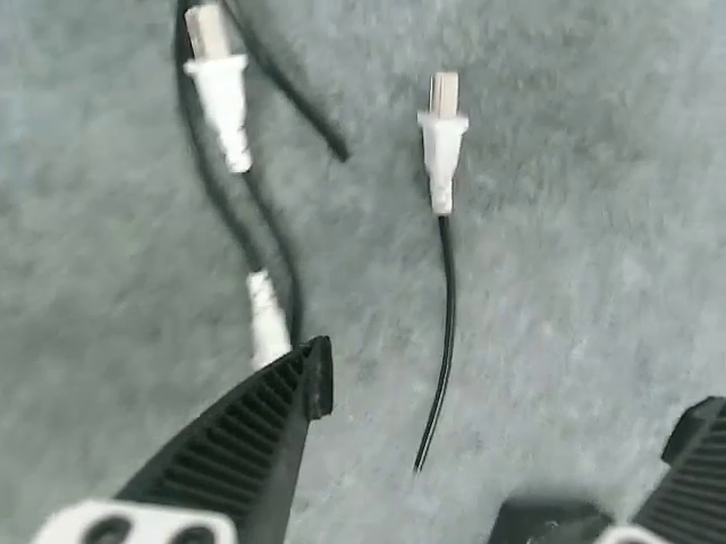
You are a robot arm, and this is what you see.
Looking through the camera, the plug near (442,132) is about 20 cm away.
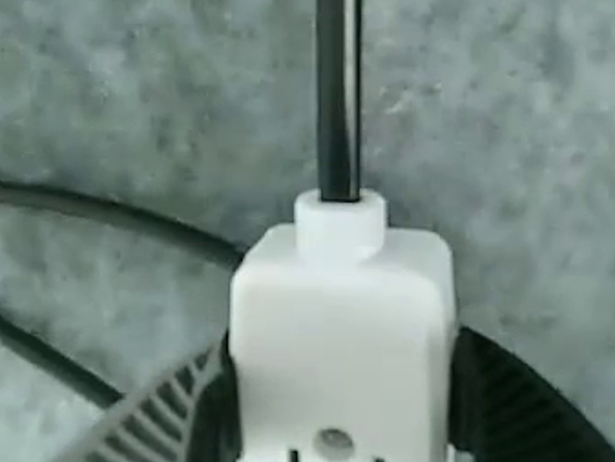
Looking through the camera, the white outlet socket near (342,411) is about 11 cm away.
